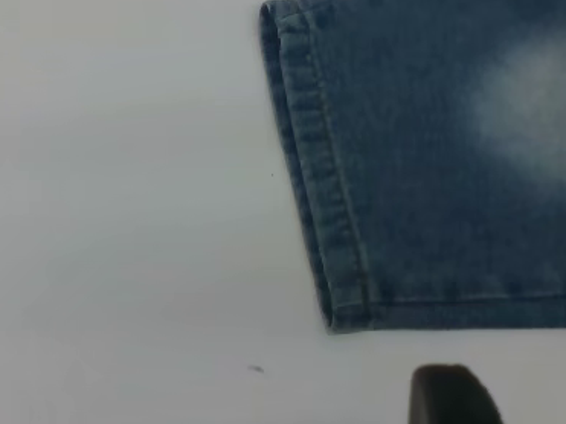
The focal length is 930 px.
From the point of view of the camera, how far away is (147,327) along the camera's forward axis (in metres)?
0.424

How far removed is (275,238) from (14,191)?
0.134m

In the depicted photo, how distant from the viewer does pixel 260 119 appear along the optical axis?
1.602 feet

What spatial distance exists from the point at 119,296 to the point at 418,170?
15.8cm

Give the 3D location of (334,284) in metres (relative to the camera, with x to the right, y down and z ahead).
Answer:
(0.024, 0.033, 0.431)

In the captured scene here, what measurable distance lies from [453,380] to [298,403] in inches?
11.43

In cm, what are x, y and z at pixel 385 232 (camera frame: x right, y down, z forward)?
(4.8, 1.0, 44.5)

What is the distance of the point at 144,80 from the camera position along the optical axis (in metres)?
0.501

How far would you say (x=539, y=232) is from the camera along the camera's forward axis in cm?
44.6

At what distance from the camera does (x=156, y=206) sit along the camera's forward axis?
18.07 inches

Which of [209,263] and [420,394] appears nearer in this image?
[420,394]

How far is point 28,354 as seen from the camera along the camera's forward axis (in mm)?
417

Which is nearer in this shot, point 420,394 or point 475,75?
point 420,394

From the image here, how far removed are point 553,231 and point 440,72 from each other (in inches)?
4.13

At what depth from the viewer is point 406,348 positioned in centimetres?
41.9

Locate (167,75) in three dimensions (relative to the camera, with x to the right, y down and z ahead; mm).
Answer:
(-63, -74, 503)

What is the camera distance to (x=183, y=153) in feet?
1.561

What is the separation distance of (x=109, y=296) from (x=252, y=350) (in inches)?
2.86

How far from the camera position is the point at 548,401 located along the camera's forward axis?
0.407 m

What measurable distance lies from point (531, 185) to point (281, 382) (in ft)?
0.511

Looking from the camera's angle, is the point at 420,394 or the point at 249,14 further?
the point at 249,14
